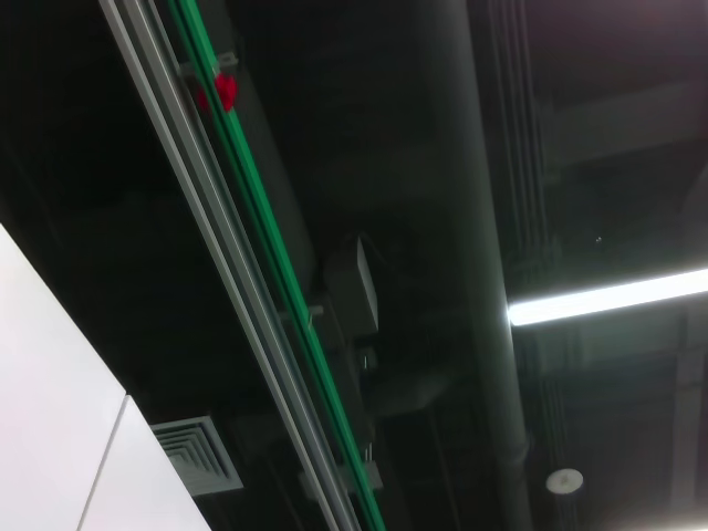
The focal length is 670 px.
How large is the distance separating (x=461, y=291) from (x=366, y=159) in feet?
2.349

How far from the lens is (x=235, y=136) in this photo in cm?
199.7

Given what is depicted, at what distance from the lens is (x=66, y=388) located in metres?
0.731

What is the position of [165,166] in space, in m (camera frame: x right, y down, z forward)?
(-0.604, -0.344, 2.250)

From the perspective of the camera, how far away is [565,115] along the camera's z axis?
2.457 meters

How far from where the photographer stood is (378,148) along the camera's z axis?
2418 millimetres

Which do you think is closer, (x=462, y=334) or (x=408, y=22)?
(x=408, y=22)

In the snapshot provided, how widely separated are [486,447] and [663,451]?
1.011 m

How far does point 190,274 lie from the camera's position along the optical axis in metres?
2.488

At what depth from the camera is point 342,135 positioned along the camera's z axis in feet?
7.830

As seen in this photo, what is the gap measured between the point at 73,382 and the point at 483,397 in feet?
8.395

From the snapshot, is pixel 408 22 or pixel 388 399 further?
pixel 388 399

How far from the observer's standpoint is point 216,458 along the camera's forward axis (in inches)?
116.47

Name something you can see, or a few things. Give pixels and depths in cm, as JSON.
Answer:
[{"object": "green rail", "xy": [278, 278], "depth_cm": 231.3}]

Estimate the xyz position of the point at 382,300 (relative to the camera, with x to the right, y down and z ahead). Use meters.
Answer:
(0.146, 0.128, 2.801)

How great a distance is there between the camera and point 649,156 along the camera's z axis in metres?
2.547

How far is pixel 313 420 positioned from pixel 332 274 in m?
0.607
